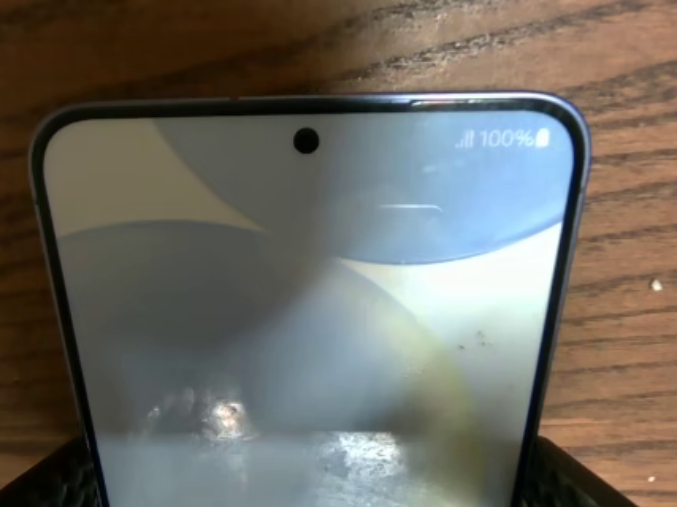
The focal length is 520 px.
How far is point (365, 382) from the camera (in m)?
0.079
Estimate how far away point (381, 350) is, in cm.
7.7
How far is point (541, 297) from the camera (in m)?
0.074
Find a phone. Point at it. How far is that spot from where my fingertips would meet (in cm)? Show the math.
Where the fingertips would meet: at (286, 468), depth ≈ 9.5 cm
Phone: at (309, 244), depth ≈ 7.2 cm
Forward = object depth - fingertip depth = 7.2 - 9.5 = -2.3 cm
Right of the fingertips ≈ 0.3 cm
Down from the fingertips ≈ -3.9 cm
Total distance = √(forward² + right² + down²) = √((-2.3)² + 0.3² + (-3.9)²) = 4.5 cm
